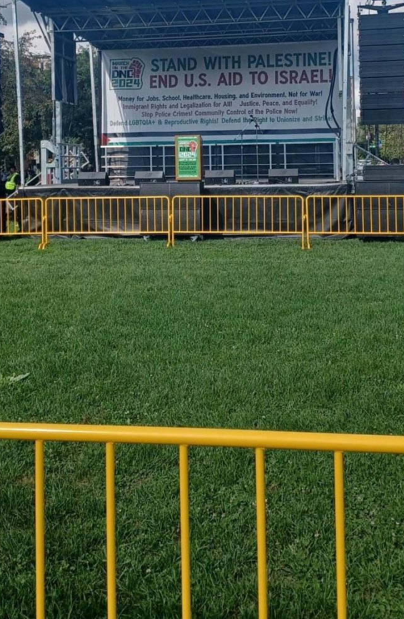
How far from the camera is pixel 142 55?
25.6 metres

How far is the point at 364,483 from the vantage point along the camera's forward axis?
13.0 ft

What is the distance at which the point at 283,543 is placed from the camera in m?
3.39

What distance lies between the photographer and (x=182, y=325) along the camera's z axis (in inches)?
301

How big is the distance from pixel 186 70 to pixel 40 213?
432 inches

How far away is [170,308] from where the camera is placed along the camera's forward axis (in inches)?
335

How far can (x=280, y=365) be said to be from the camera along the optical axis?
20.2 feet

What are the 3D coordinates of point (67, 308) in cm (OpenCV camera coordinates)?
(-149, -1, 850)

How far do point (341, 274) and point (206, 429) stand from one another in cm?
907

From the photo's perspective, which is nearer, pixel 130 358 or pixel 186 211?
pixel 130 358

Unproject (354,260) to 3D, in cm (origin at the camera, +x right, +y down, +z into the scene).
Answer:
(251, -81, 1263)

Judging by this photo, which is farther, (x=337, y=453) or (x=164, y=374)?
(x=164, y=374)

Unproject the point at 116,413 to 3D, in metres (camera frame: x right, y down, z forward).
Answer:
(-0.57, 0.69, 5.07)

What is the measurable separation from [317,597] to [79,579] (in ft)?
3.13

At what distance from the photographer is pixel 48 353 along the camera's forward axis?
6.52 metres

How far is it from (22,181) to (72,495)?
16.8m

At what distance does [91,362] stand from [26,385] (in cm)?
74

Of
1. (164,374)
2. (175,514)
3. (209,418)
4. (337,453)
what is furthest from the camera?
(164,374)

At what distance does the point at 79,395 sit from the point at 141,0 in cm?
1988

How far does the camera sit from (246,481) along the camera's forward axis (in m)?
4.02

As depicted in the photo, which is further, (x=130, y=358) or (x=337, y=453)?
(x=130, y=358)

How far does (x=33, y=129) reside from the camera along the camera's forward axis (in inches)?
1832

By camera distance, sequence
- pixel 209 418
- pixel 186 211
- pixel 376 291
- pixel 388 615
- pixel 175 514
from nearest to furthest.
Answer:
pixel 388 615, pixel 175 514, pixel 209 418, pixel 376 291, pixel 186 211
